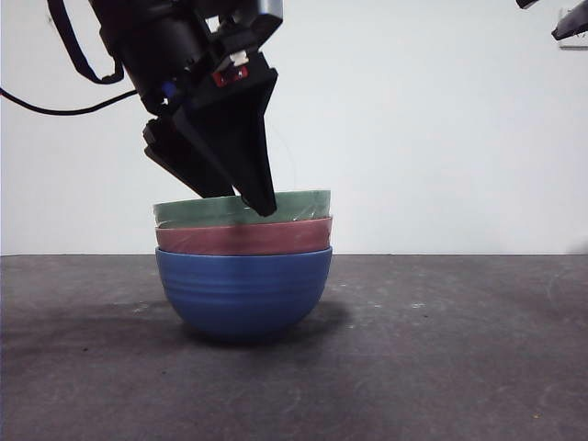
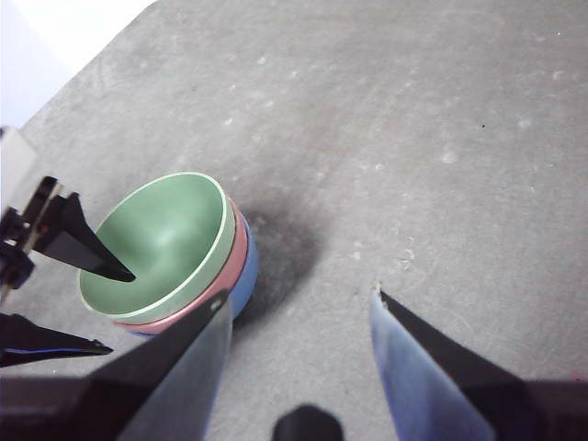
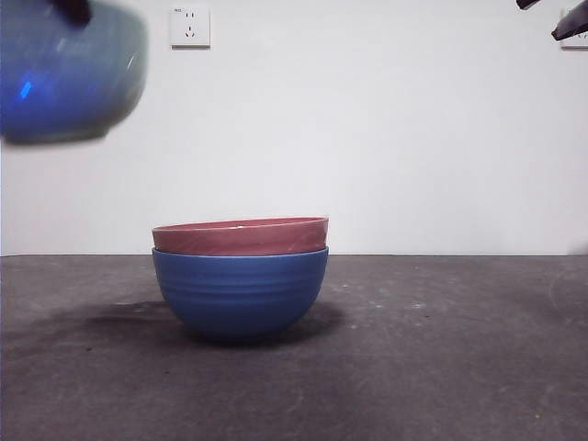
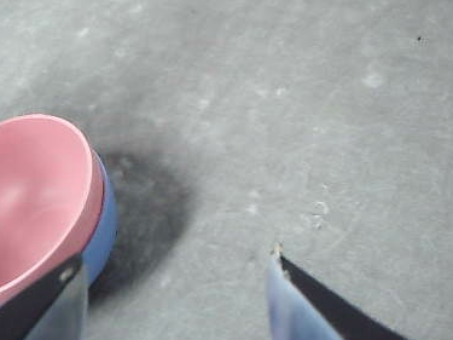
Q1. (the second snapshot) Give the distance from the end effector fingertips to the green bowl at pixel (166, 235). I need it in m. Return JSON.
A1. {"value_m": 0.341}

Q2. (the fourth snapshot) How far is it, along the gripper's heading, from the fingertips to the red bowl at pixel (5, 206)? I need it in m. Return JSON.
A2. {"value_m": 0.291}

